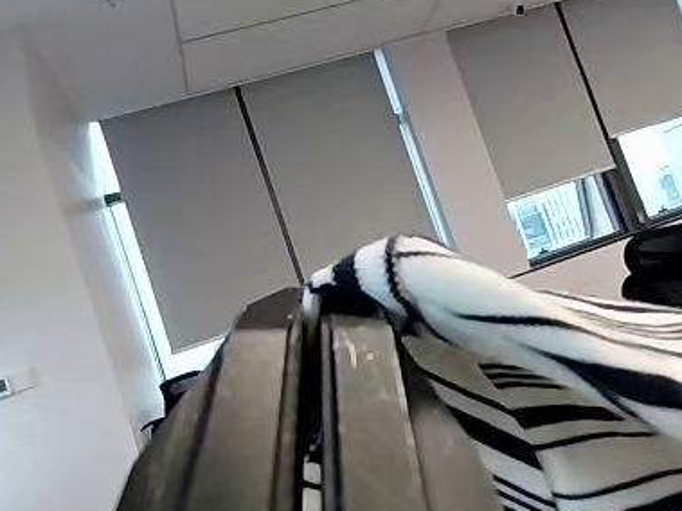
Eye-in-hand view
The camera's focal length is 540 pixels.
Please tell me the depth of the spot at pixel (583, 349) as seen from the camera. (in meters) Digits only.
0.086
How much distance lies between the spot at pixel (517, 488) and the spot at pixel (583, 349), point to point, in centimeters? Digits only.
3.8
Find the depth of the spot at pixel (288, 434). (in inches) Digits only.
2.4
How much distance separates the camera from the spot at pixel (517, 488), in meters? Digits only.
0.107
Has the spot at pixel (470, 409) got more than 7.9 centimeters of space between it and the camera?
yes
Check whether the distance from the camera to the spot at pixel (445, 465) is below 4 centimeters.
no
